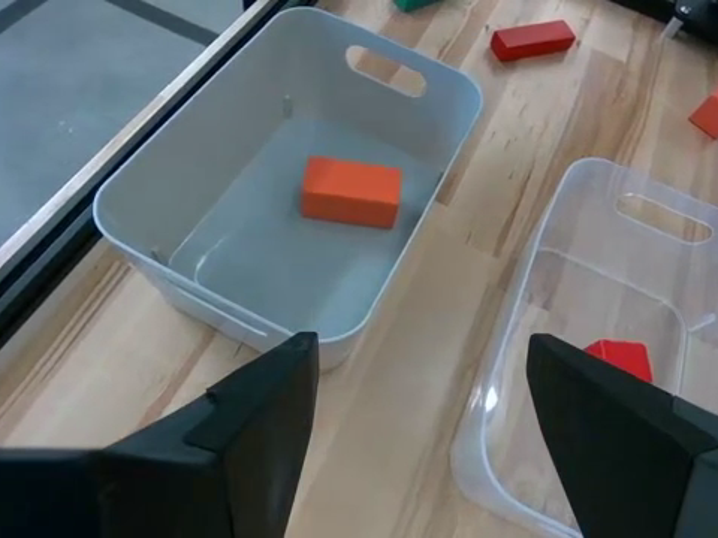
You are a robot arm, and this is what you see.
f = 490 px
1. In the picture, if the orange block at (352, 189) slid a little to the left, would the sideways gap between the orange block at (352, 189) and the deep red block at (618, 351) widen?
a. yes b. no
a
2. Which way, right or left, would the orange block at (352, 189) travel in the picture if someone kicked it straight at the deep red block at (618, 351)?
a. right b. left
a
